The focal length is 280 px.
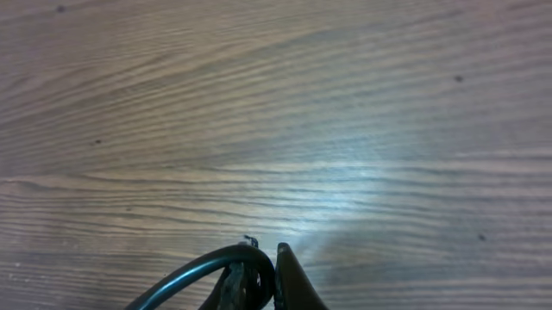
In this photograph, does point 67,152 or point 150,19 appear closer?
point 67,152

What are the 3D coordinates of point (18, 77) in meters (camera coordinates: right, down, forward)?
(-0.300, -0.090, 0.326)

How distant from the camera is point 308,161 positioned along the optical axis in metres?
0.217

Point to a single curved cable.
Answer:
(194, 273)

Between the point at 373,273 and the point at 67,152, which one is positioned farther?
the point at 67,152

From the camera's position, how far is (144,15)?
0.302 metres

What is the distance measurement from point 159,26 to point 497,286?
35.7 cm

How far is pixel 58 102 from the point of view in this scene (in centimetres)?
30.0

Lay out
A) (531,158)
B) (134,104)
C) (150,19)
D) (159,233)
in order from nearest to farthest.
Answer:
(531,158) → (159,233) → (134,104) → (150,19)

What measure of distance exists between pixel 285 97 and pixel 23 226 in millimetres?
279

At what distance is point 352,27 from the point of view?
0.238 meters

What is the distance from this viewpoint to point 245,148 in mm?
233

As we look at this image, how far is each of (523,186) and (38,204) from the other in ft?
1.319

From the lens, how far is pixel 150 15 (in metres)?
0.300

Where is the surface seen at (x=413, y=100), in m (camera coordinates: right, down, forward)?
(0.105, -0.040, 0.210)

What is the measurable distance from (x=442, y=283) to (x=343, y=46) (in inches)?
7.46

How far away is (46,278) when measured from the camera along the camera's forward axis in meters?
0.247

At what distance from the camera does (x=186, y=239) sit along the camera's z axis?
22.5cm
